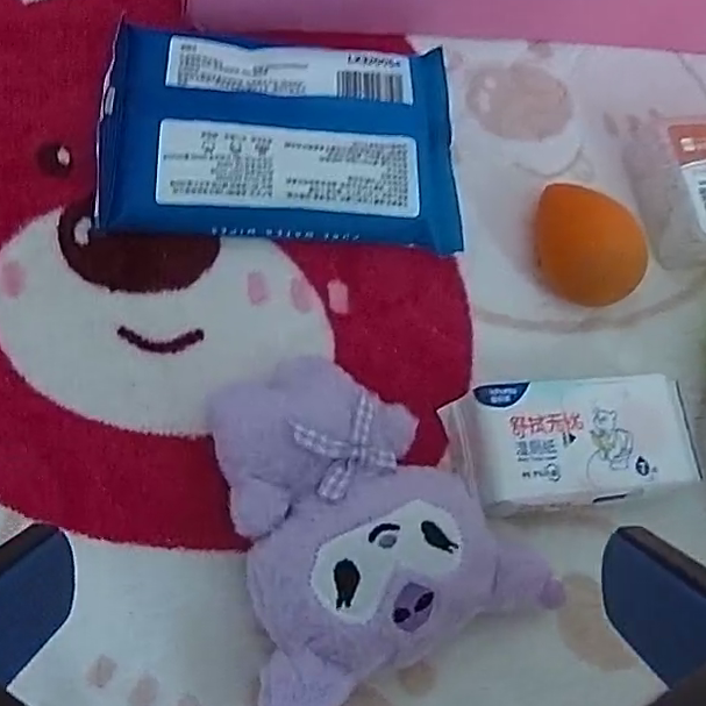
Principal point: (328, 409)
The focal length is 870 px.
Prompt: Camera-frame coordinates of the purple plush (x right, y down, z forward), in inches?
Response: (0.6, 2.6, 9.5)

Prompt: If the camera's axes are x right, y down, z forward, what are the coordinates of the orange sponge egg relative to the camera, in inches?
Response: (3.7, -1.2, 11.9)

